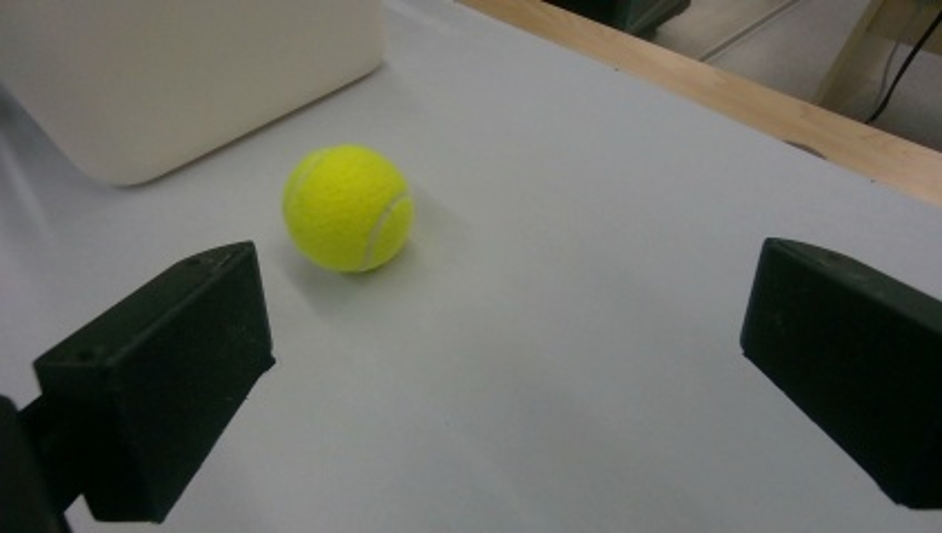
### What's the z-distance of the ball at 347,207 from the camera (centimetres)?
I'd say 22.6 cm.

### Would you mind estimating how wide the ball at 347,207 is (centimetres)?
The ball at 347,207: about 6.3 cm.

